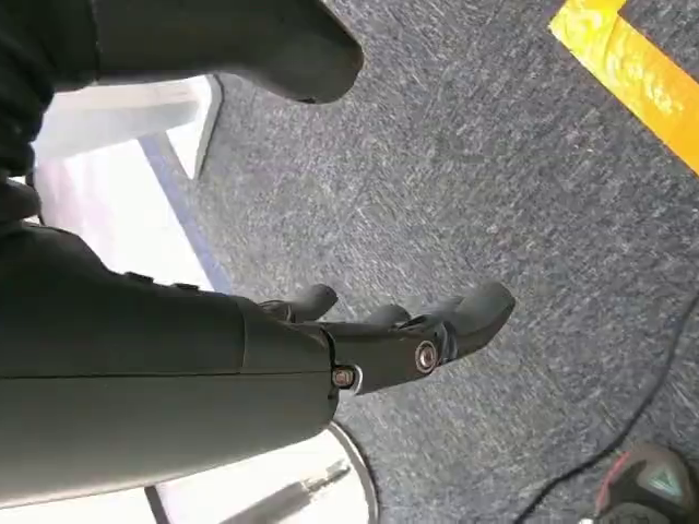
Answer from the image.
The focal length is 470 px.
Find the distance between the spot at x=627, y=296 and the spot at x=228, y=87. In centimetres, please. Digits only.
91.6

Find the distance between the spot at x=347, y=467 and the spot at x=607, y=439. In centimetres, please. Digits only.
61.7

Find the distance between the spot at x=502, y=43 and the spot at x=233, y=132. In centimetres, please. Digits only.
70.6

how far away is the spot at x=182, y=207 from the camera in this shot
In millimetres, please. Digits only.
1435

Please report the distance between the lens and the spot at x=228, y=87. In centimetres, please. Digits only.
107.8

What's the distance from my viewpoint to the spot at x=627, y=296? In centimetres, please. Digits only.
52.8

